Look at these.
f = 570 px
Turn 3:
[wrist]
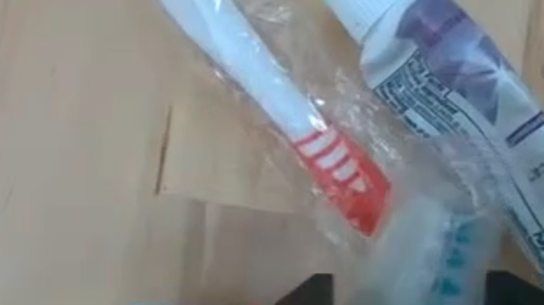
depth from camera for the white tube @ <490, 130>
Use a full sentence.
In camera coordinates, the white tube @ <490, 130> has a depth of 117 millimeters.
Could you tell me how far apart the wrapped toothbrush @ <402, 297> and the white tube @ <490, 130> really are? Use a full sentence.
The distance separating the wrapped toothbrush @ <402, 297> and the white tube @ <490, 130> is roughly 40 millimeters.
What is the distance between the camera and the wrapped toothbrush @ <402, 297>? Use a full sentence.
From the lens, the wrapped toothbrush @ <402, 297> is about 118 millimeters away.
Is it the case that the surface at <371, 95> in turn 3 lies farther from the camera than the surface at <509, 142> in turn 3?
yes
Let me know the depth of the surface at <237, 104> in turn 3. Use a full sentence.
The camera is separated from the surface at <237, 104> in turn 3 by 146 millimeters.
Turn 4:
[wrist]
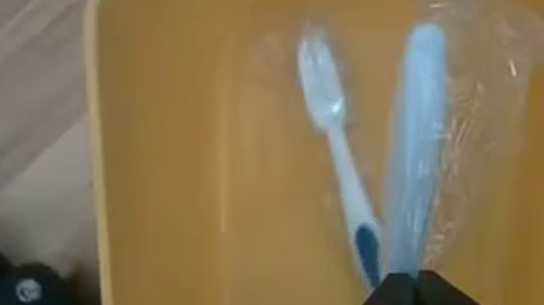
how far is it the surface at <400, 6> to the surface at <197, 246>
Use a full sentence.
A straight line from the surface at <400, 6> to the surface at <197, 246> would be 118 millimeters long.
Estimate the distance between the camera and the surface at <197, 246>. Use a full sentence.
From the lens, the surface at <197, 246> is about 223 millimeters away.
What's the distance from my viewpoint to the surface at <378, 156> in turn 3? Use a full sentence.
Judging by eye, the surface at <378, 156> in turn 3 is 130 millimeters from the camera.
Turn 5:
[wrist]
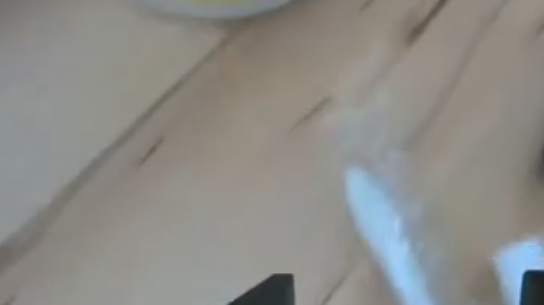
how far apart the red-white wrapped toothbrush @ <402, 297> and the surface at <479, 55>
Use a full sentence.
The actual distance between the red-white wrapped toothbrush @ <402, 297> and the surface at <479, 55> is close to 95 millimeters.
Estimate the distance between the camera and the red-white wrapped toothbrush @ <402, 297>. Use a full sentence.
The camera sees the red-white wrapped toothbrush @ <402, 297> at a depth of 171 millimeters.
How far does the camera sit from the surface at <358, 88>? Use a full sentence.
The estimated depth of the surface at <358, 88> from the camera is 205 millimeters.
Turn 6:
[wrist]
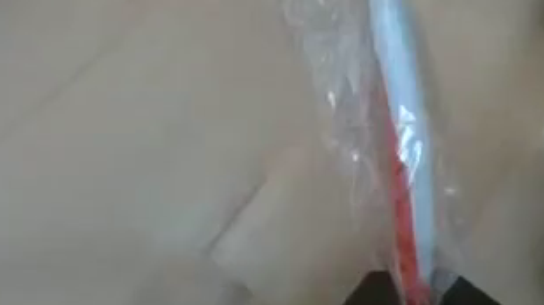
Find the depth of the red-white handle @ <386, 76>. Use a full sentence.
Along the camera's viewing axis, the red-white handle @ <386, 76> is 116 millimeters out.
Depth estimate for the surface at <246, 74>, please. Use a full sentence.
The distance between the camera and the surface at <246, 74> comes out to 121 millimeters.
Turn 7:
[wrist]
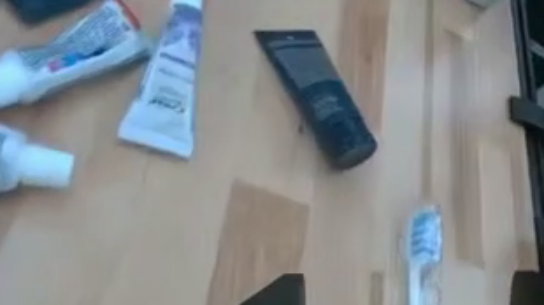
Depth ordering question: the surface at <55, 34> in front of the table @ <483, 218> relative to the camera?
yes
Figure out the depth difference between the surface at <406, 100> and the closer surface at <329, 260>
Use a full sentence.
Along the optical axis, the surface at <406, 100> is offset behind the surface at <329, 260> by 93 millimeters.
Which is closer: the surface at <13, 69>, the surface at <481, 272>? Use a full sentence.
Of the surface at <481, 272> and the surface at <13, 69>, the one nearer the lens is the surface at <13, 69>.
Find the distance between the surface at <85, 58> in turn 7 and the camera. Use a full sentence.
Measured from the camera, the surface at <85, 58> in turn 7 is 291 millimeters away.
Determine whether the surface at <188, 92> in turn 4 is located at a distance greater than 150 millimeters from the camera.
yes
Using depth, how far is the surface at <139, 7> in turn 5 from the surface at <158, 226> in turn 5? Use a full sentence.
Measured in 3D, the distance from the surface at <139, 7> in turn 5 to the surface at <158, 226> in turn 5 is 89 millimeters.
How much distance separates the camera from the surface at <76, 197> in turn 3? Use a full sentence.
In camera coordinates, the surface at <76, 197> in turn 3 has a depth of 149 millimeters.
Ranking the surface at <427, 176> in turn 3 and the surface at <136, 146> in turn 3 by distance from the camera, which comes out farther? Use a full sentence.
Of the surface at <427, 176> in turn 3 and the surface at <136, 146> in turn 3, the more distant from the viewpoint is the surface at <136, 146> in turn 3.
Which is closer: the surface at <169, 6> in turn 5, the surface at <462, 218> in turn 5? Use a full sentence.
Comparing how far the surface at <169, 6> in turn 5 and the surface at <462, 218> in turn 5 are from the camera, the nearer is the surface at <462, 218> in turn 5.
